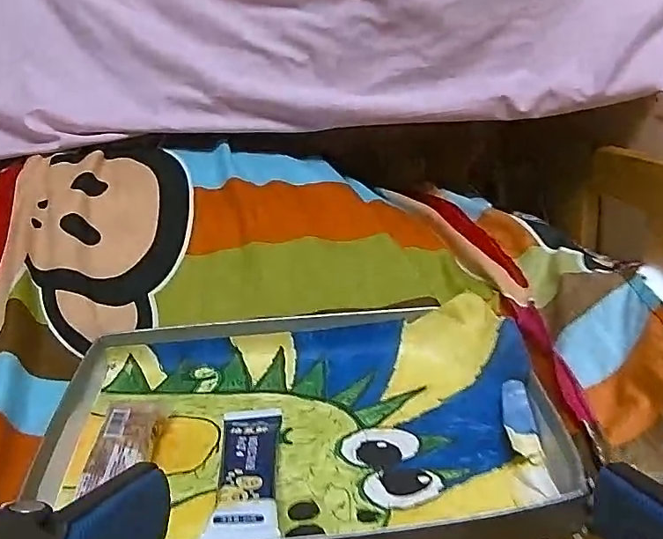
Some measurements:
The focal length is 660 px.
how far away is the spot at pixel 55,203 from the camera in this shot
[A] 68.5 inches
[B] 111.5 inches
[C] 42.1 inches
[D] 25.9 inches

[D]

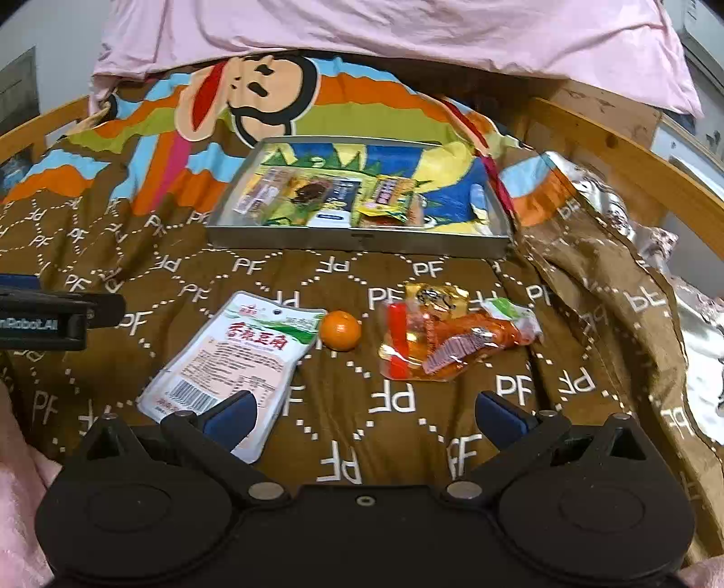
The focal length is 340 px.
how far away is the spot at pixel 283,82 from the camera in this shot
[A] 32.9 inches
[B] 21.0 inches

[B]

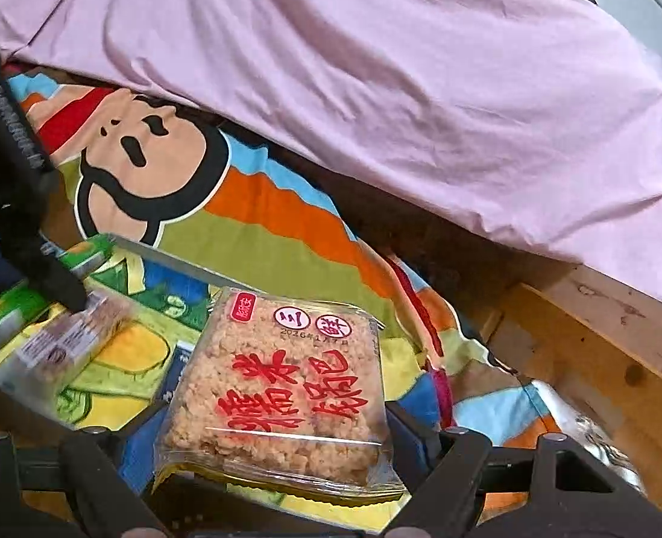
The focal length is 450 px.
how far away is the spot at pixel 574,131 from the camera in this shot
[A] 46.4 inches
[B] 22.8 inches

[B]

